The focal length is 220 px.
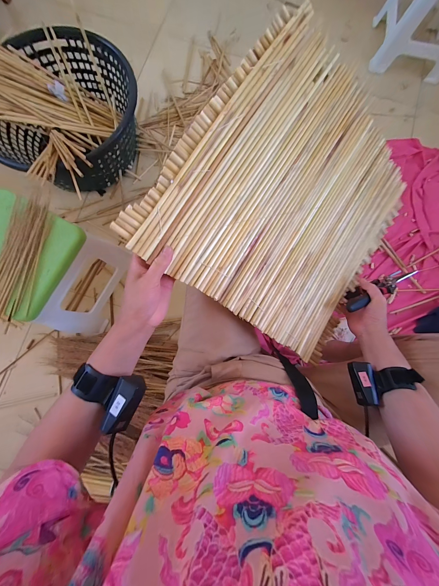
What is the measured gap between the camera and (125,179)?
840 millimetres

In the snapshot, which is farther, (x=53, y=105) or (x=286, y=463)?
(x=53, y=105)

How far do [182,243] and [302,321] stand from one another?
0.958ft

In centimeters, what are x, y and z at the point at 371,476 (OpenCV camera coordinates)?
(13.9, 16.6, 21.7)

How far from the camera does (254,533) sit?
16.0cm

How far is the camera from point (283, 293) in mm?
431

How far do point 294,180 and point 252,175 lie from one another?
0.092 meters

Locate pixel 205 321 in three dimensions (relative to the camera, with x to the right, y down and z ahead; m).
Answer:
(-0.027, 0.049, 0.415)

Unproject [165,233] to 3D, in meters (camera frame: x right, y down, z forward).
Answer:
(-0.077, -0.087, 0.309)

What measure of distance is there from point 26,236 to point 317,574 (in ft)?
2.150

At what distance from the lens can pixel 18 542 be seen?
0.145 meters

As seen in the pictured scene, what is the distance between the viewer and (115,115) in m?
0.756

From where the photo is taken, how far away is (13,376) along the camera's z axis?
77.7cm

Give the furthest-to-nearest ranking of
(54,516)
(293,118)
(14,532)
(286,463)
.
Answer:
(293,118) > (286,463) > (54,516) > (14,532)

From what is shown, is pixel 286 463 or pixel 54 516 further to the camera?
pixel 286 463

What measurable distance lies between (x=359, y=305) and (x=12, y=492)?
0.539 meters

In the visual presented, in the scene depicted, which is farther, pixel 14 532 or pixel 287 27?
pixel 287 27

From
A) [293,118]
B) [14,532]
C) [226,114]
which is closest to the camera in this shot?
[14,532]

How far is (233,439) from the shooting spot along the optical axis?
0.754ft

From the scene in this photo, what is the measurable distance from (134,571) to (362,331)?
47.2cm

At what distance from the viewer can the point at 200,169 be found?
1.030 ft

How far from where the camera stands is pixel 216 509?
172mm

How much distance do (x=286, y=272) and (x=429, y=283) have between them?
770mm
